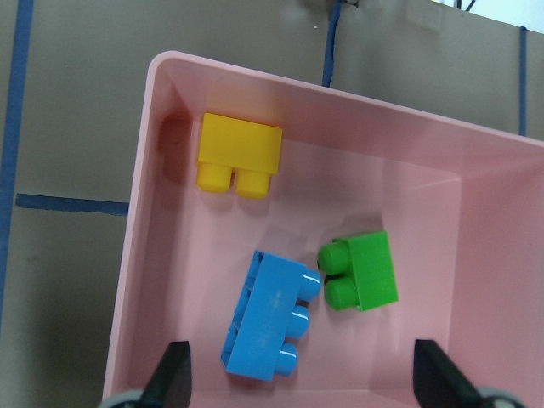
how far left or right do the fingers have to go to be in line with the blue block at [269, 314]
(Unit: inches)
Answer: left: 0.7 in
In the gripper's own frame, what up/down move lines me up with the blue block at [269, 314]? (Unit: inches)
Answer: down: 1.7 in
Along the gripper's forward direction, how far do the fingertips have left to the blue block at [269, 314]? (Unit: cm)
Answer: approximately 14.7 cm
